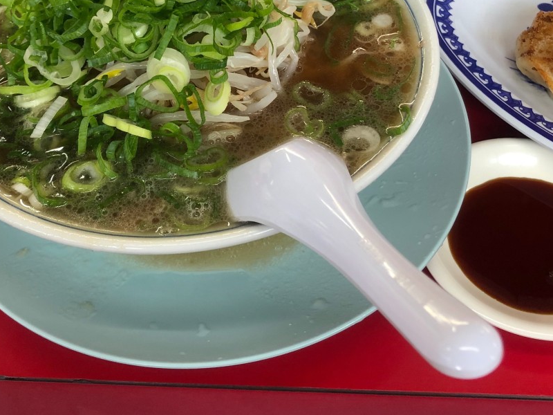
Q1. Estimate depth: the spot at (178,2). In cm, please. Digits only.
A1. 39.4

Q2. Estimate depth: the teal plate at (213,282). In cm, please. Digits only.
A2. 40.0

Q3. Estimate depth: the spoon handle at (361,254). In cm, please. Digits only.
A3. 33.0

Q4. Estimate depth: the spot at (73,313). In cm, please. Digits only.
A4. 38.8

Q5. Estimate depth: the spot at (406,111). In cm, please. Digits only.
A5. 38.2

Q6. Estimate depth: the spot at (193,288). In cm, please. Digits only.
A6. 39.8

